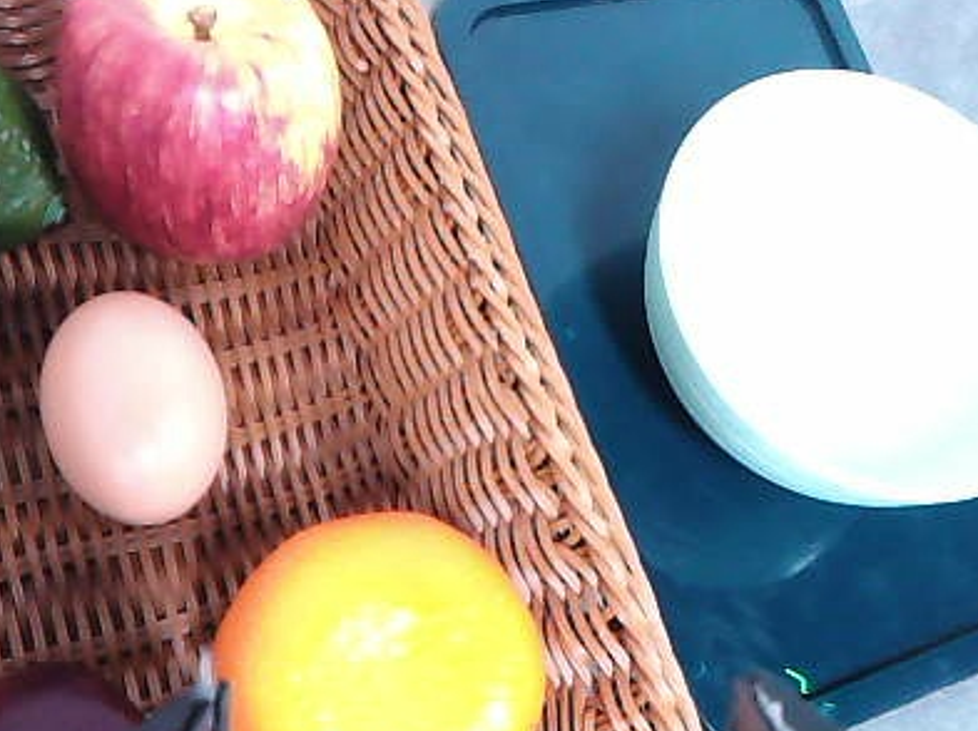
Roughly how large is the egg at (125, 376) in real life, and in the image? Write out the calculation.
Physical size ~ 5.9 cm
Edges: (105, 294), (162, 523)
Apparent size = sqrt((162 - 105)**2 + (523 - 294)**2) = 236 px
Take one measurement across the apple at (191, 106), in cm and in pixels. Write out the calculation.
Physical size ~ 6.7 cm
Edges: (58, 106), (339, 106)
Apparent size = 339 - 58 = 281 px
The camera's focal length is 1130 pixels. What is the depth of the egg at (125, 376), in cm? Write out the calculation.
Depth = focal length * physical size / apparent size = 1130 * 5.9 / 236 = 28.2 cm
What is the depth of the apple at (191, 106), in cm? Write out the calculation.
Depth = focal length * physical size / apparent size = 1130 * 6.7 / 281 = 26.9 cm
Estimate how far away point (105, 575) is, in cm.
29.3
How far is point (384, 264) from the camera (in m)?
0.318
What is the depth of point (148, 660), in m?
0.290
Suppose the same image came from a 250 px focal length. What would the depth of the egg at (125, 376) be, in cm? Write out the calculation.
Depth = focal length * physical size / apparent size = 250 * 5.9 / 236 = 6.2 cm
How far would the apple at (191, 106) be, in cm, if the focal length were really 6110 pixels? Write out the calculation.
Depth = focal length * physical size / apparent size = 6110 * 6.7 / 281 = 145.7 cm
